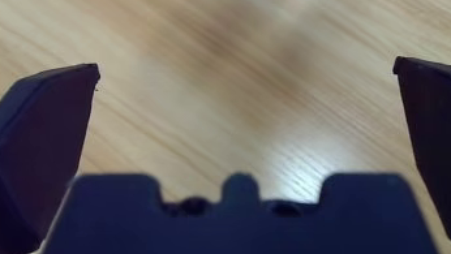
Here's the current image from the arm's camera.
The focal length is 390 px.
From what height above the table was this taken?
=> 11.5 inches
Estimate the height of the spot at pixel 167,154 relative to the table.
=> 0.0 inches
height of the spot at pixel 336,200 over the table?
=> 9.3 inches
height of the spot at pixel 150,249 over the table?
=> 9.6 inches
